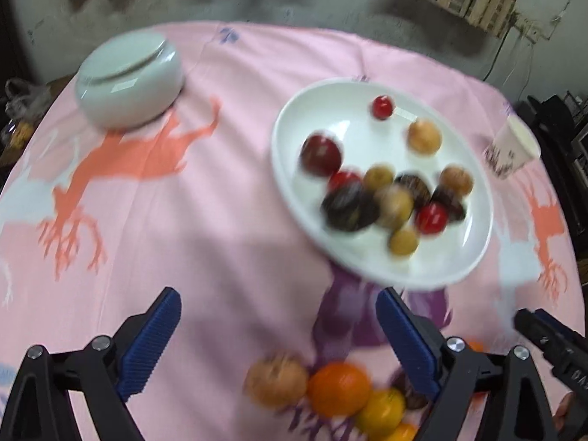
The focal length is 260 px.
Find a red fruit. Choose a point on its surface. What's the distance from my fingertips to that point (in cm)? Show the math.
Where the fingertips would meet: at (277, 285), depth ≈ 13.1 cm
Red fruit: at (342, 177), depth ≈ 21.6 cm
Ahead = object depth - fingertip depth = 21.6 - 13.1 = 8.5 cm
Right of the fingertips ≈ 5.5 cm
Down from the fingertips ≈ -6.8 cm
Straight-line distance = √(ahead² + right² + down²) = √(8.5² + 5.5² + (-6.8)²) = 12.2 cm
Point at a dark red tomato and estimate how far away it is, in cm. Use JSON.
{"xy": [433, 217], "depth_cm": 20.9}
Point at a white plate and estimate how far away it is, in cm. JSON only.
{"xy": [335, 107], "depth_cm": 28.3}
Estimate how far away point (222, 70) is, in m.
0.304
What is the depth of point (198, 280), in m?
0.196
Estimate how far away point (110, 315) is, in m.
0.172
